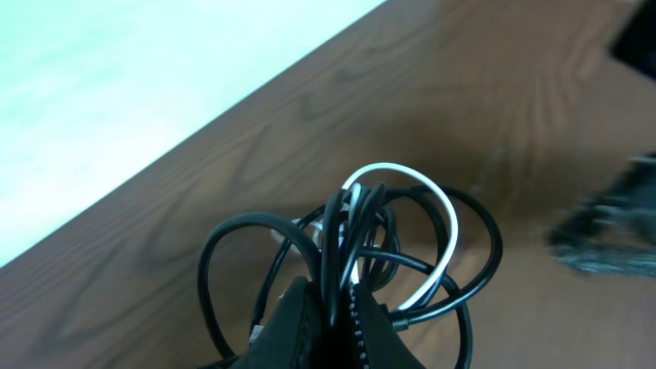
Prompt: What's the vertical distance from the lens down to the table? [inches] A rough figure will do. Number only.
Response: 11

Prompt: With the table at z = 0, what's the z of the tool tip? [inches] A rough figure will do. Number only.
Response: 7

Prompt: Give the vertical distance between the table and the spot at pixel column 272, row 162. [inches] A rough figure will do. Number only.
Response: 0

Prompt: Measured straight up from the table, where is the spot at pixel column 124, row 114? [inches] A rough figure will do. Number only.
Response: 3

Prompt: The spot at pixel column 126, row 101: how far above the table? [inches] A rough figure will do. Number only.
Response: 3

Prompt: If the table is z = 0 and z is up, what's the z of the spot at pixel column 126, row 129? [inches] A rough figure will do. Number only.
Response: 2

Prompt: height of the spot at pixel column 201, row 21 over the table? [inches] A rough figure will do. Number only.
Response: 4

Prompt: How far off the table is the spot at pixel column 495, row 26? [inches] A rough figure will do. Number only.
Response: 0

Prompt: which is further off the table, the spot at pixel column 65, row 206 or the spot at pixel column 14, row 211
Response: spot at pixel column 14, row 211

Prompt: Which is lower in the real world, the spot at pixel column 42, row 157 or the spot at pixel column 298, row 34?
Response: spot at pixel column 298, row 34

